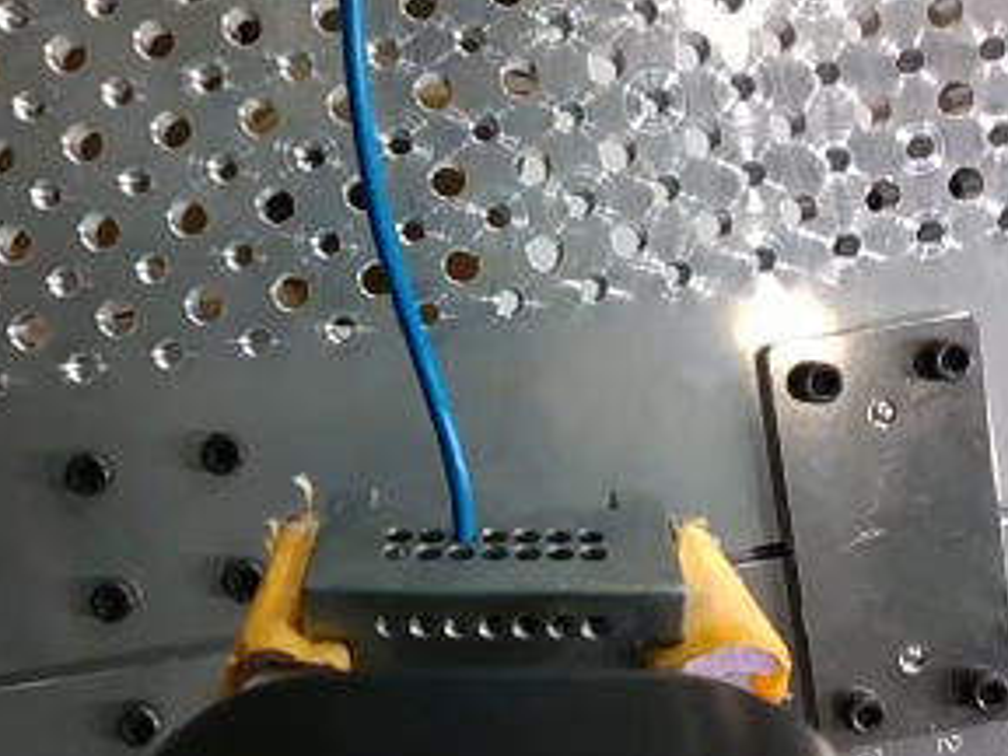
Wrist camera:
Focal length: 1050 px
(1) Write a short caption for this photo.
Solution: Blue cable above a perforated metal surface
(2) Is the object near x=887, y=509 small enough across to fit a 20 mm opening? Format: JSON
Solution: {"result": false}
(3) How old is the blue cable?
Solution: Can't tell from the photo
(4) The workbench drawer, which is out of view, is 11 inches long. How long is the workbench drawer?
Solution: The workbench drawer is 11 inches long.
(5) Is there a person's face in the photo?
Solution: No, there is no face in view.
